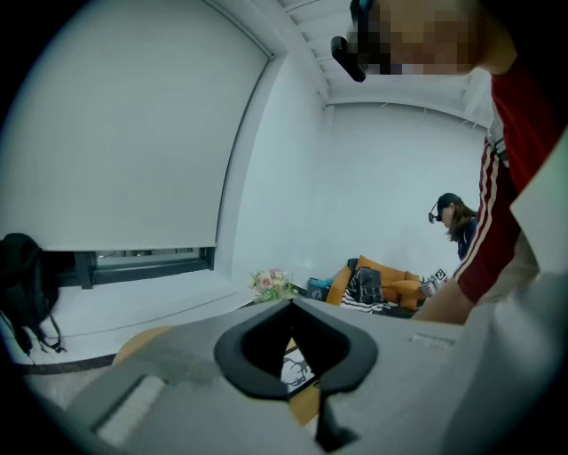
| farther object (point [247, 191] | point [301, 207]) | Point [301, 207]. |
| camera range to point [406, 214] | 1.11 m. |
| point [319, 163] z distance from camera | 1.57 m. |
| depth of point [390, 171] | 1.17 m. |
